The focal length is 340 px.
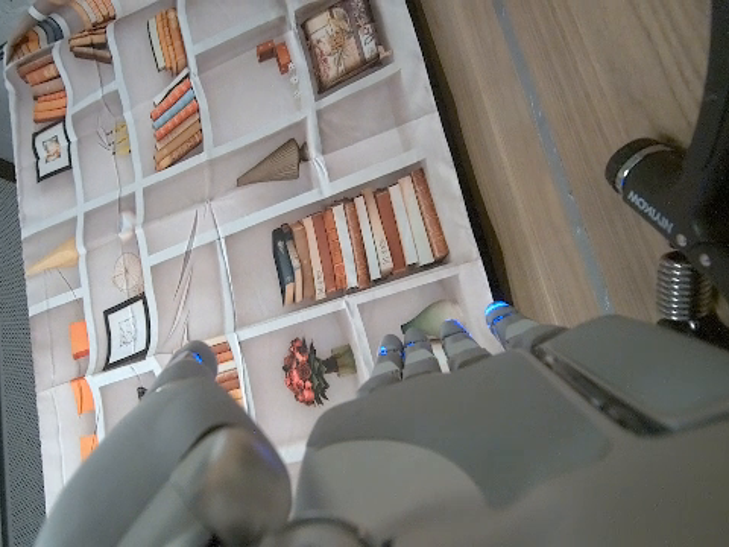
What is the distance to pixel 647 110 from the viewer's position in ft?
0.582

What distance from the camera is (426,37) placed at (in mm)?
554

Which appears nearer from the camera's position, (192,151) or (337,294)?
(337,294)

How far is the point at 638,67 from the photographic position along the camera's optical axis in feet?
0.579

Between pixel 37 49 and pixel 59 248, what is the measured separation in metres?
0.418

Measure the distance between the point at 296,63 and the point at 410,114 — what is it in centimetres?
23.7

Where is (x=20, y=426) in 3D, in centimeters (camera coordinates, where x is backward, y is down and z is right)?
(-103.3, 48.7, -119.5)

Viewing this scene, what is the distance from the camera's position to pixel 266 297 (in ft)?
1.719

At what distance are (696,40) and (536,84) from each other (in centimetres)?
13.5

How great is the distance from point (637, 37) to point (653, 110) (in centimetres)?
3.2

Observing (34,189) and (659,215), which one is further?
(34,189)

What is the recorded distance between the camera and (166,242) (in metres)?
0.573

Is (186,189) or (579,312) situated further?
(186,189)

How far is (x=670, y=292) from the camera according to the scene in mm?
163

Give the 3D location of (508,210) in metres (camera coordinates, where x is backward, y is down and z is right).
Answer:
(-0.399, -0.064, 0.159)

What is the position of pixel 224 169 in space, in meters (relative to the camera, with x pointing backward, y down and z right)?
(-0.586, -0.170, -0.252)

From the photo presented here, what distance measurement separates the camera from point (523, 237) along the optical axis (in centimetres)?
37.3

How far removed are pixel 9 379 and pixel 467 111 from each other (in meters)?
1.577

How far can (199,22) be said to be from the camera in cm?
63.2

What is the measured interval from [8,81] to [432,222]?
0.951 meters

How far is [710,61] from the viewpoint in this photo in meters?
0.116

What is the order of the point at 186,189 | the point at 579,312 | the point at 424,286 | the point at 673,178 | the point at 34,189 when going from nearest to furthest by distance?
the point at 673,178
the point at 579,312
the point at 424,286
the point at 186,189
the point at 34,189

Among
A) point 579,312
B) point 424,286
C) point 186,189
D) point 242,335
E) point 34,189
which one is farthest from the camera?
point 34,189
